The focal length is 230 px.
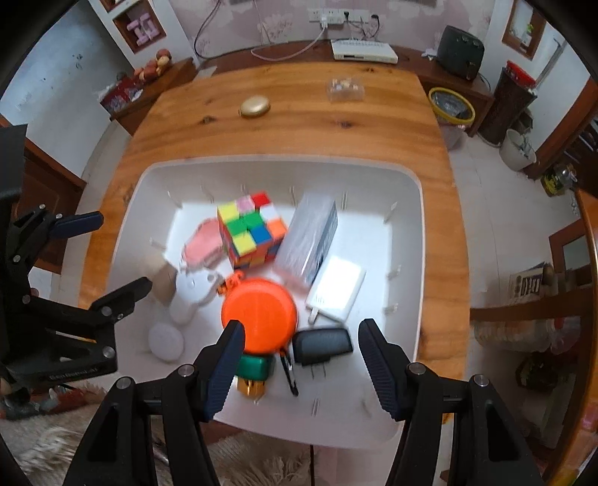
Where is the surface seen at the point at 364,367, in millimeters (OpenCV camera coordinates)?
(65, 108, 219)

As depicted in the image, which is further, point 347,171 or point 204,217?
point 204,217

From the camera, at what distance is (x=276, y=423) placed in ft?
0.539

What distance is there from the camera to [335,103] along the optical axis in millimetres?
317

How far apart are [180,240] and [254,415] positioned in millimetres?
235

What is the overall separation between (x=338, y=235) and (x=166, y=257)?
0.227 meters

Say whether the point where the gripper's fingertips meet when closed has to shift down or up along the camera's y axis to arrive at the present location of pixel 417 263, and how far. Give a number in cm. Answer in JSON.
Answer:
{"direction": "up", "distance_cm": 3.7}

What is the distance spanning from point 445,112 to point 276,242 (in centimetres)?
113.0

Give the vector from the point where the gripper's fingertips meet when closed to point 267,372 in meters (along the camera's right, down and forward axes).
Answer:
(-0.035, 0.066, 0.071)

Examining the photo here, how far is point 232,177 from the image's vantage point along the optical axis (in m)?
0.232

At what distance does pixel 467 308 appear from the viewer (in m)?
0.222

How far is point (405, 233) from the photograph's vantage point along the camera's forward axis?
7.96 inches

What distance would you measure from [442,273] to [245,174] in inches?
9.80

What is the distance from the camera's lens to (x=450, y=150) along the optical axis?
3.191ft

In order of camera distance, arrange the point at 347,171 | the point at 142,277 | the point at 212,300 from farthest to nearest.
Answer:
the point at 212,300 → the point at 347,171 → the point at 142,277

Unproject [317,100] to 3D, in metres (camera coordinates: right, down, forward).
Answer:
(0.026, -0.281, 0.323)

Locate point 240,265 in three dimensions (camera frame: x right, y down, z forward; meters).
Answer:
(-0.062, 0.002, 0.223)

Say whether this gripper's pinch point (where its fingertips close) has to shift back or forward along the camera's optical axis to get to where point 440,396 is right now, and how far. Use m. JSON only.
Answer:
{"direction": "back", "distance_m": 0.072}

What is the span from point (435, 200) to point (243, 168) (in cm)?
24.0

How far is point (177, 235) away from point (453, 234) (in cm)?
36.5

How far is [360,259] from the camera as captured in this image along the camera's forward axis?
249mm

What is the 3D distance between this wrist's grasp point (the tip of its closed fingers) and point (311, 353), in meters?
0.092

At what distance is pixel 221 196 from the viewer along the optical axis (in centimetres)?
27.3

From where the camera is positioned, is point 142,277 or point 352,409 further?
point 352,409

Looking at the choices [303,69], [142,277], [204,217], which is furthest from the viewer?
[303,69]

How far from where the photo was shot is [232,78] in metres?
0.375

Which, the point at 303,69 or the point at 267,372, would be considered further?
the point at 303,69
